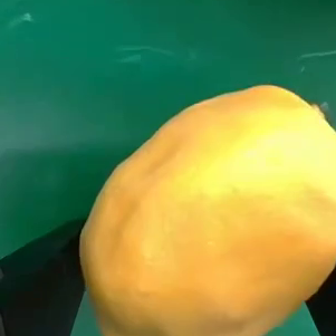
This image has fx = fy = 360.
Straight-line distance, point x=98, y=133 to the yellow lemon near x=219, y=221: 5.2 centimetres.
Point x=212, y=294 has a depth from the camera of 7.2 centimetres.
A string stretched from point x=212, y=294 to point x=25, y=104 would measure 7.4 centimetres.
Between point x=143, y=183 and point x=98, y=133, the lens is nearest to point x=143, y=183.
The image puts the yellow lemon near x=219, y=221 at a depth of 7.0 centimetres.
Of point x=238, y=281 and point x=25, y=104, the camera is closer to point x=238, y=281.
